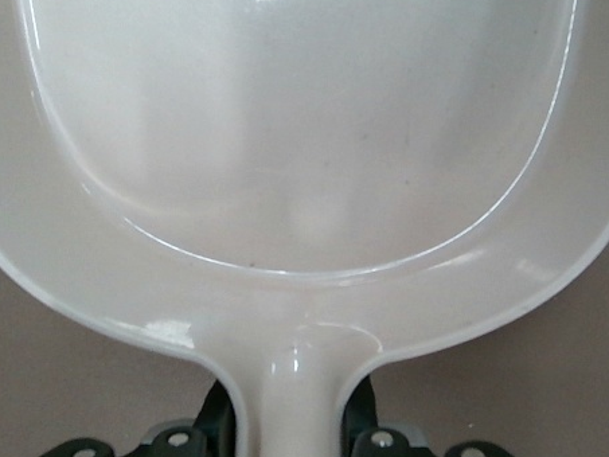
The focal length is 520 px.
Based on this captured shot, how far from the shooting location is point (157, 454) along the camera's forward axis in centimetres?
11.4

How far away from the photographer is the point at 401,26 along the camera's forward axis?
0.619 feet

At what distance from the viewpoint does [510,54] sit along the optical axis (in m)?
0.19

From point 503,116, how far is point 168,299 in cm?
13.4

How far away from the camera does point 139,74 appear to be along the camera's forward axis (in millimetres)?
194

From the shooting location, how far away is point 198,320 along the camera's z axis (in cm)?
15.8

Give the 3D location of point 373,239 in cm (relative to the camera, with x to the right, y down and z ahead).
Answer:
(2.5, 0.4, 19.2)

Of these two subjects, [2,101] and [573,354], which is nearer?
[2,101]

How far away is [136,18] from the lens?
0.19 m

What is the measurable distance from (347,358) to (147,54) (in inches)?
5.18

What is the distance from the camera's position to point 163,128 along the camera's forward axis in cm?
19.5

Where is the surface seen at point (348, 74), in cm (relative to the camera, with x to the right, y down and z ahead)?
(1.6, -5.7, 19.1)

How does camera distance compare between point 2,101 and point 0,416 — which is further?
point 0,416

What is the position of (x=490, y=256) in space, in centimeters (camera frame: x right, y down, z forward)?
(6.2, 0.9, 17.2)

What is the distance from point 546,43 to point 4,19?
19.5 cm

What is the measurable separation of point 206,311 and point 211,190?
0.05 metres

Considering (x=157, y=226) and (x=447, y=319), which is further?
(x=157, y=226)

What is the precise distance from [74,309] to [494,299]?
11.6 centimetres

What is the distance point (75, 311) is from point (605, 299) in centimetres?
18.8

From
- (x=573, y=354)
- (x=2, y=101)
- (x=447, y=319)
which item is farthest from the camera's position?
(x=573, y=354)

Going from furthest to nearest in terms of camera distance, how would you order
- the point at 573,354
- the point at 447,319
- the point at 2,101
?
the point at 573,354 → the point at 2,101 → the point at 447,319

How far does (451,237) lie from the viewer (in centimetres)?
18.8

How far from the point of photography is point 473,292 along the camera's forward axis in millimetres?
157
